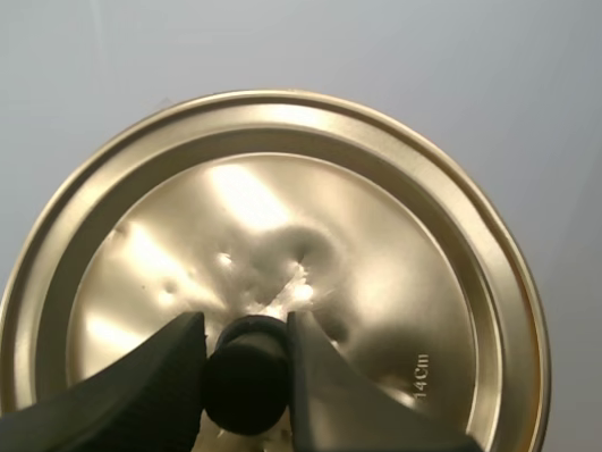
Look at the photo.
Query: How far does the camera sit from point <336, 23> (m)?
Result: 0.381m.
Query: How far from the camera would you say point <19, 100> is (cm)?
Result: 40.9cm.
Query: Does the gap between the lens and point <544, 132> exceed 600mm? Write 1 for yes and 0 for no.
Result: 0
